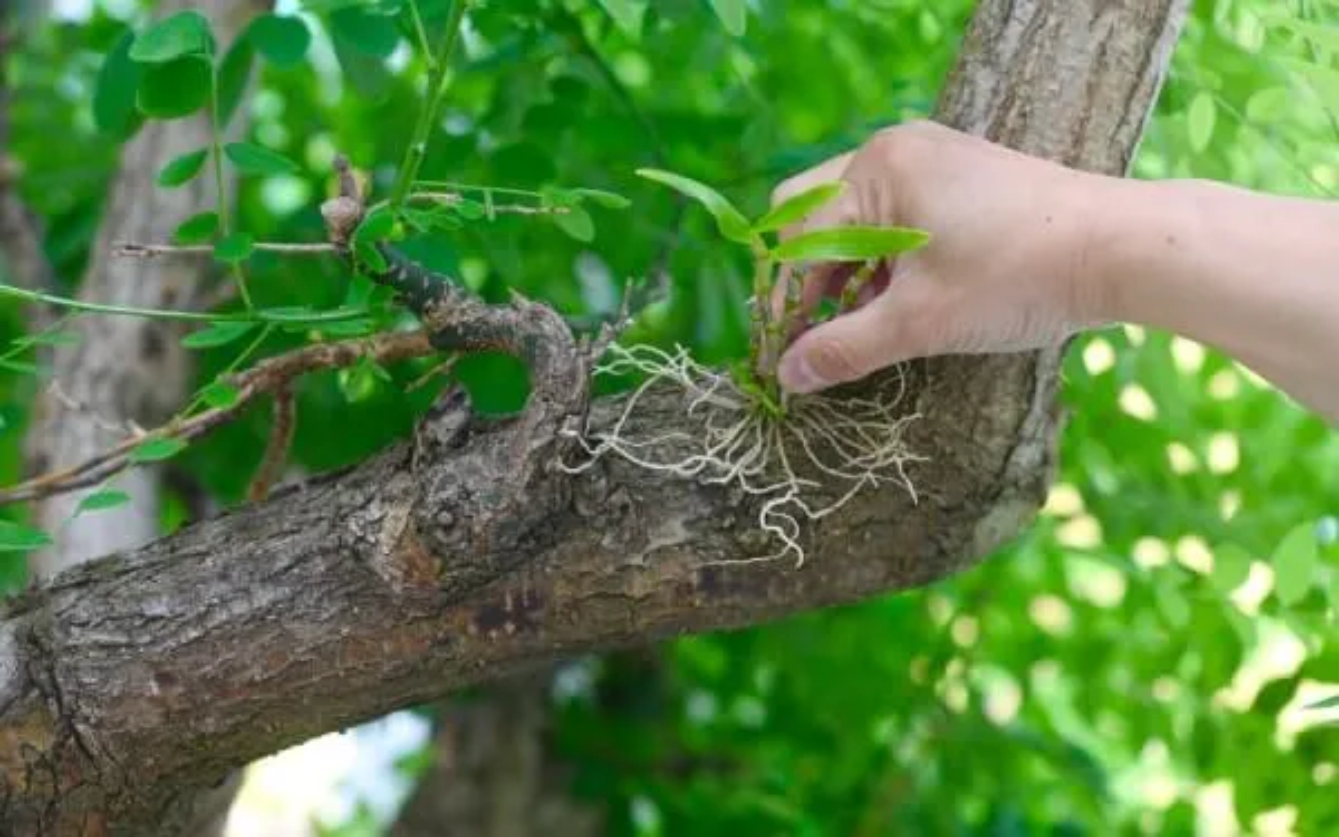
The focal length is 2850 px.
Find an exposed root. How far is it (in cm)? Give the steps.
Location: (759, 443)
Edges: (581, 438), (907, 478)
Span in pixels = sqrt((907 - 581)^2 + (478 - 438)^2) = 328 px
True span ≈ 12.6 cm
Distance from the camera = focal length * true span / span in pixels = 2850 * 12.6 / 328 = 109.5 cm
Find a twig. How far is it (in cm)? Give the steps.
Location: (210, 248)
Edges: (112, 251), (338, 248)
Span in pixels = sqrt((338 - 112)^2 + (251 - 248)^2) = 226 px
True span ≈ 8.3 cm
Distance from the camera = focal length * true span / span in pixels = 2850 * 8.3 / 226 = 104.7 cm
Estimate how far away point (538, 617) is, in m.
1.09
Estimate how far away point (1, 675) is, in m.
1.12
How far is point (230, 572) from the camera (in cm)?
109.9
